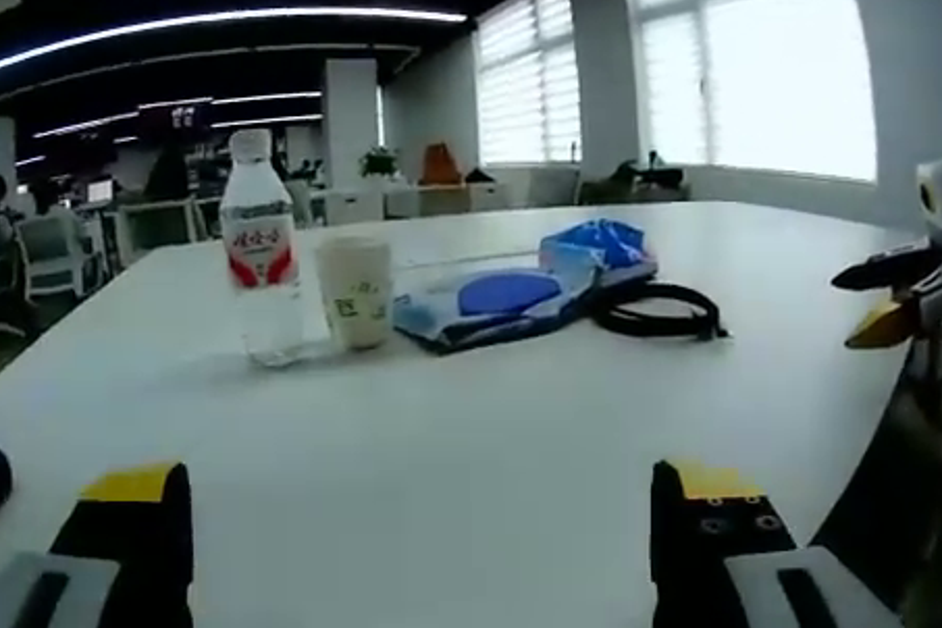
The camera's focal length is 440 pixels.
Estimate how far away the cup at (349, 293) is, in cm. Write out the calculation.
True size ≈ 5.4 cm
Opposite edges: (323, 293), (391, 293)
Size in the image = 391 − 323 = 68 px
Distance from the camera = focal length × true size / size in the image = 440 × 5.4 / 68 = 34.9 cm
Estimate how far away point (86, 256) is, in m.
2.510
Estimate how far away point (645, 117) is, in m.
2.877
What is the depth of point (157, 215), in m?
2.343
